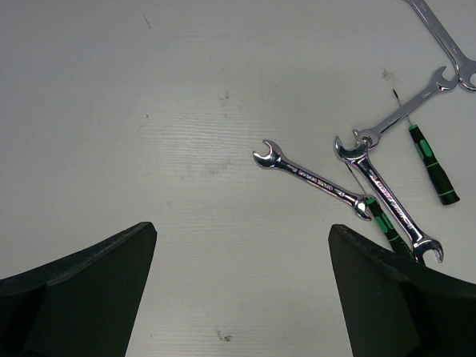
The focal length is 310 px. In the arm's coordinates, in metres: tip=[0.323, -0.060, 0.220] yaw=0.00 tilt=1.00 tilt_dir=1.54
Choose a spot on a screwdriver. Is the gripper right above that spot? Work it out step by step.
Screwdriver: pixel (446, 194)
Spot straight below the gripper: (241, 230)
Gap right in the image ≈ 0.228 m
Gap up in the image ≈ 0.040 m
Image right, in the arm's axes = (cos(yaw), sin(yaw)) = (cos(0.00), sin(0.00)) = (1.000, 0.000)
Image up, in the arm's axes = (-sin(yaw), cos(yaw)) = (0.000, 1.000)
Move = gap right × image right + gap up × image up = 0.228 × (1.000, 0.000) + 0.040 × (0.000, 1.000) = (0.228, 0.040) m
Goal = tip + move = (0.323, -0.060) + (0.228, 0.040) = (0.551, -0.020) m
Distance to move = √(0.228² + 0.040²) = 0.231 m
Lined up (within 0.02 m)? 0.231 ≥ 0.02, so no
